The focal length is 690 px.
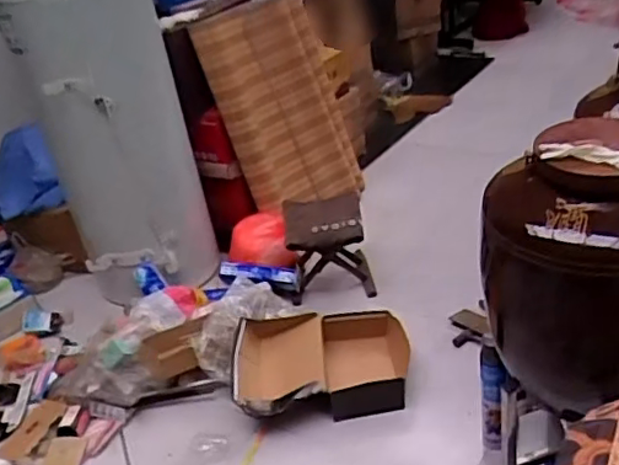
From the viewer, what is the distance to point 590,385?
127.8 centimetres

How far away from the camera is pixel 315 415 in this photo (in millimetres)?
1812

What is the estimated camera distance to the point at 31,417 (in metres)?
1.951

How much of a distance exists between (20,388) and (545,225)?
1601 mm

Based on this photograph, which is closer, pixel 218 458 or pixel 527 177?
pixel 527 177

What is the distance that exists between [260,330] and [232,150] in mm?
620

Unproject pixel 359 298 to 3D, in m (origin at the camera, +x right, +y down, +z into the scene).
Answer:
(0.164, 0.215, 2.244)

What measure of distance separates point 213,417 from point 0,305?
33.10 inches

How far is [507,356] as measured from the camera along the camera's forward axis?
1.439m

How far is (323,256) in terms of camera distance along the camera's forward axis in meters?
2.195

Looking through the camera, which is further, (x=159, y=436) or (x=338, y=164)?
(x=338, y=164)

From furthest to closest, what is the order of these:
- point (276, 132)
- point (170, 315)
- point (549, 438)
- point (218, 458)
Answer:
1. point (276, 132)
2. point (170, 315)
3. point (218, 458)
4. point (549, 438)

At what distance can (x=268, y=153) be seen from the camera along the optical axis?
2365 mm

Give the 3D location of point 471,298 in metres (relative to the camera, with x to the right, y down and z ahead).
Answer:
(0.504, 0.205, 2.115)

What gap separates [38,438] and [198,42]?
1.183 m

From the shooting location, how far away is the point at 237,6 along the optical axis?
7.233 feet

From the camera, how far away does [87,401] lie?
192.0 cm

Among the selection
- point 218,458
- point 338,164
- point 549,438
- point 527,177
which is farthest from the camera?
point 338,164

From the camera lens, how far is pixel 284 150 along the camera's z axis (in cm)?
242.7

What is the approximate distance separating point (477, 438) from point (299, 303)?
0.732 meters

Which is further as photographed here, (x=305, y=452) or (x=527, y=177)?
(x=305, y=452)

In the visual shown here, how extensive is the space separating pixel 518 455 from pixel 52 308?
1.507 metres

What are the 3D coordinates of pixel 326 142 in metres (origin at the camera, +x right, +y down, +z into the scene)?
(0.062, -0.332, 2.531)
